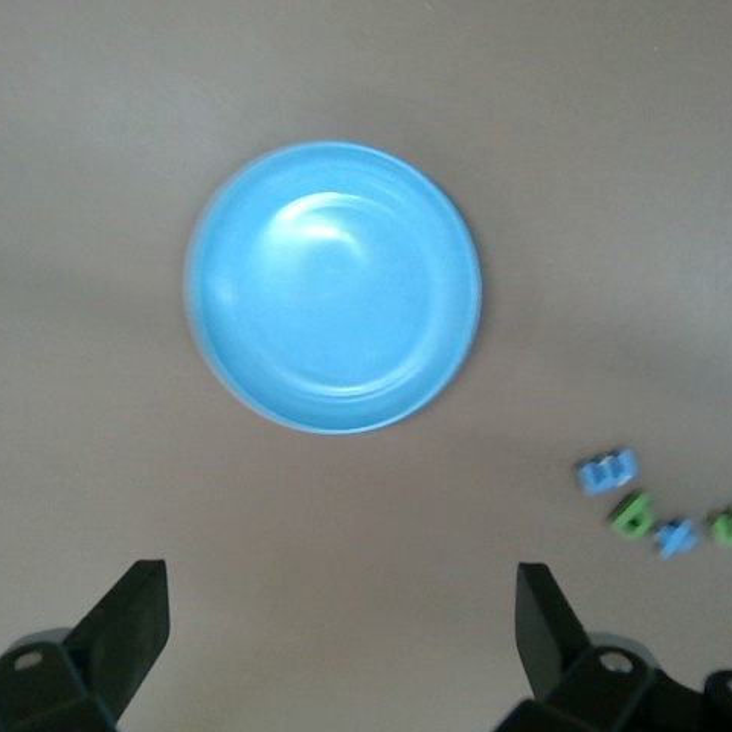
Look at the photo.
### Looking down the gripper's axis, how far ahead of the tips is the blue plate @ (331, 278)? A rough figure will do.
26 cm ahead.

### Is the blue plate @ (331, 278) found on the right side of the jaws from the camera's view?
No

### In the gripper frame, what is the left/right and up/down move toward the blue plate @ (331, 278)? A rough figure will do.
The gripper should go 2 cm left and 11 cm up.

